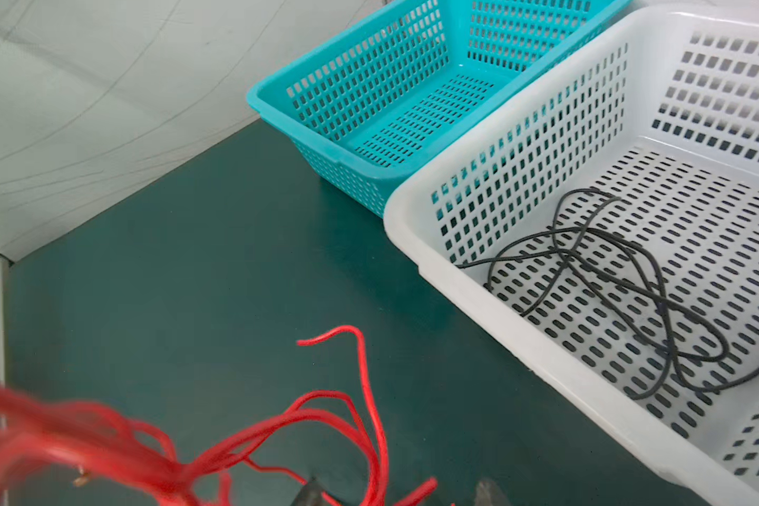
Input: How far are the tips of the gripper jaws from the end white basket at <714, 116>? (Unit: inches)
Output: The fingertips are 16.7 in from the end white basket at <714, 116>.
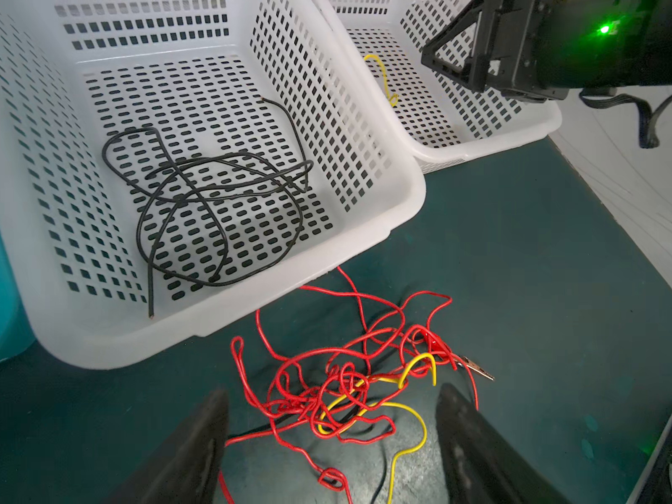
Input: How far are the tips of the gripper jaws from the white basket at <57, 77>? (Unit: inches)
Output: The fingertips are 14.4 in from the white basket at <57, 77>.
